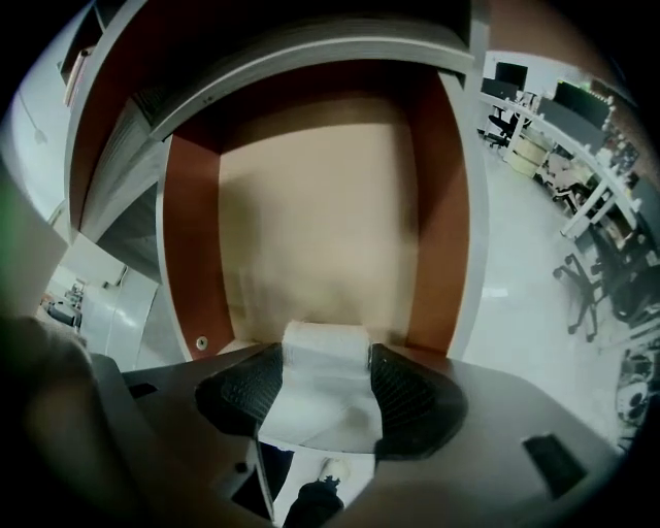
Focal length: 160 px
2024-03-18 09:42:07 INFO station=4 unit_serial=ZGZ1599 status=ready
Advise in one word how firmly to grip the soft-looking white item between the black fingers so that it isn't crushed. Gently
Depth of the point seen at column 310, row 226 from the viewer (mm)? 116 mm
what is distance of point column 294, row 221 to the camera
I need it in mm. 116 mm
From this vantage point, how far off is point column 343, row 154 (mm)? 100 mm
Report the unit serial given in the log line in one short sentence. The unit serial is ZGZ1599.
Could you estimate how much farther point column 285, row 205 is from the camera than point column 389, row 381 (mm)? 48 mm
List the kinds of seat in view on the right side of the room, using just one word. Chairs
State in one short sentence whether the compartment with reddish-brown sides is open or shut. The compartment is open.
